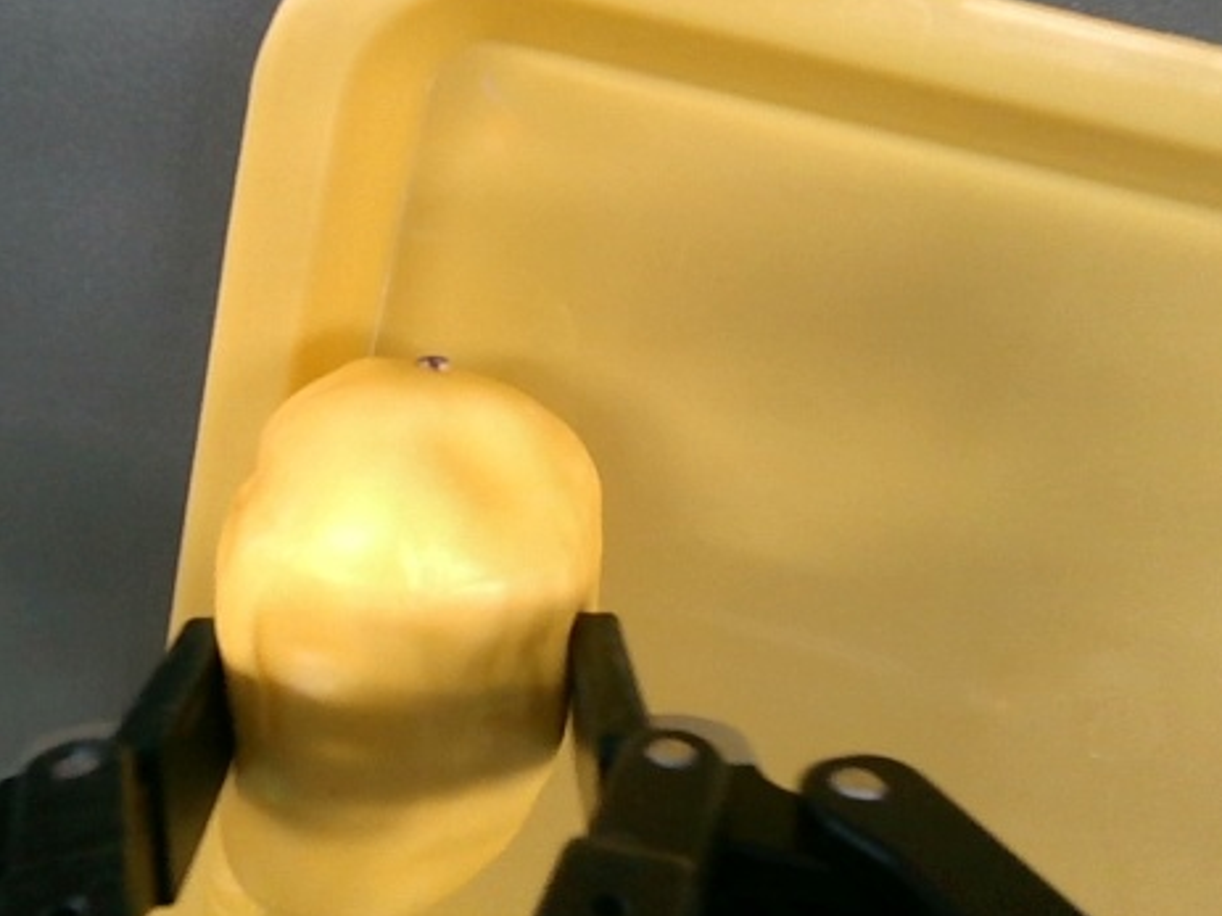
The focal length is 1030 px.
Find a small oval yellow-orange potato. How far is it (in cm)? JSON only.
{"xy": [410, 550], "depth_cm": 13.7}
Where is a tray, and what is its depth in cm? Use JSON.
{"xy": [901, 275], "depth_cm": 18.4}
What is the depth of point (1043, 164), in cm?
17.5
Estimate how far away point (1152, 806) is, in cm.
21.4
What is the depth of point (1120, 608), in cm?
20.0
